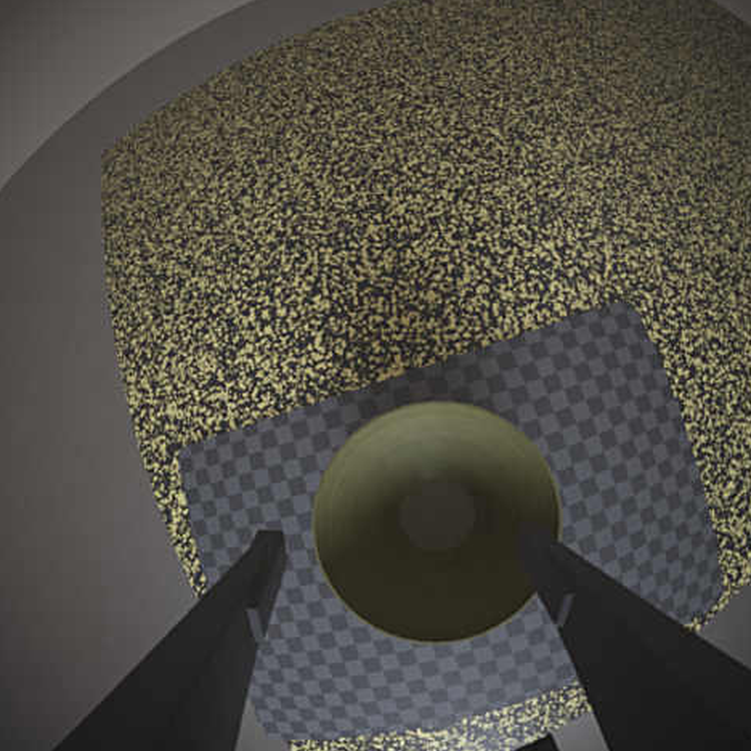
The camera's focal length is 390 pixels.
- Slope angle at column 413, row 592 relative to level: 59°
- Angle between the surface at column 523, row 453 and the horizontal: 69°
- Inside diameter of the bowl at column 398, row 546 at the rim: 13.5 centimeters
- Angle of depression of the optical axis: 72°
